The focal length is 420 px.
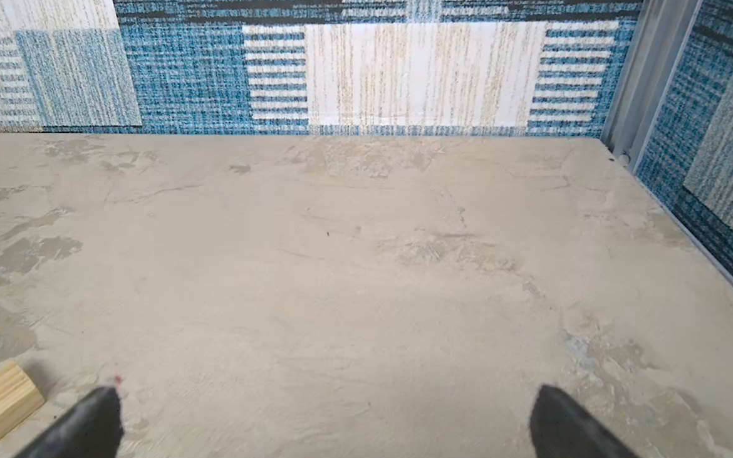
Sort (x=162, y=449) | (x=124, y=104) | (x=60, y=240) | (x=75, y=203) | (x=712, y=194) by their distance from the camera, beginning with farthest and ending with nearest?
1. (x=124, y=104)
2. (x=712, y=194)
3. (x=75, y=203)
4. (x=60, y=240)
5. (x=162, y=449)

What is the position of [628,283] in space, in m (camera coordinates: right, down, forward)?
(0.176, 0.032, 0.313)

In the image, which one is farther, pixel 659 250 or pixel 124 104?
pixel 124 104

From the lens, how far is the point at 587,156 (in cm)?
44.0

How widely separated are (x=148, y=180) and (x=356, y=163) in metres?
0.203

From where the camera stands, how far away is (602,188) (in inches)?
15.63

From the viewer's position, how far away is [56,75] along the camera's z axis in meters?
0.460

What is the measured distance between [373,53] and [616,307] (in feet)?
1.037

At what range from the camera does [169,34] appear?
1.439 feet

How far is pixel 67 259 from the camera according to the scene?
30.8 centimetres

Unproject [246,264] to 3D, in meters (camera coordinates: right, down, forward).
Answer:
(-0.090, 0.023, 0.312)

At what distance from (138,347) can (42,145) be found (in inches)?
12.73

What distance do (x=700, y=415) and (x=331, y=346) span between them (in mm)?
193

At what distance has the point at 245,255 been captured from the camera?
1.049 ft

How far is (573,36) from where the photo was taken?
0.447 meters

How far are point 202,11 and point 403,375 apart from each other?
39.7 centimetres

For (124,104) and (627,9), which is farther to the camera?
(124,104)

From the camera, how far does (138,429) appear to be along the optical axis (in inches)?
8.73

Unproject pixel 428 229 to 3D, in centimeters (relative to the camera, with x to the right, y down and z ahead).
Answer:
(4.7, -0.2, 34.9)

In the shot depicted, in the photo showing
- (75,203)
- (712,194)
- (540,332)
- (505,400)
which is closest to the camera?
(505,400)

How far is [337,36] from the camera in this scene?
444mm

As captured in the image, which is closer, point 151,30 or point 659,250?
point 659,250

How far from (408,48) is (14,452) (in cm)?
43.7
